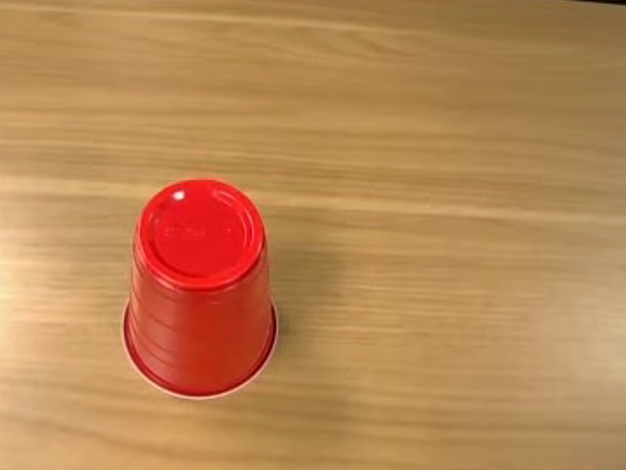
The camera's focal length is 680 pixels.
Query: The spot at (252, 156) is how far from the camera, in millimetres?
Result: 493 millimetres
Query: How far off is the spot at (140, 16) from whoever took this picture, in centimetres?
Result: 54.7 centimetres
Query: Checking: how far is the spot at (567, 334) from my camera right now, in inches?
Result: 18.0 inches
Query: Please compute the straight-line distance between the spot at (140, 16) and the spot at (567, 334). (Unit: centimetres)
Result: 40.1 centimetres
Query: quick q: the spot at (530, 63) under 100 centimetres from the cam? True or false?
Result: true
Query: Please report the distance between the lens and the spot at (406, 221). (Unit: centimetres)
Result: 48.4 centimetres
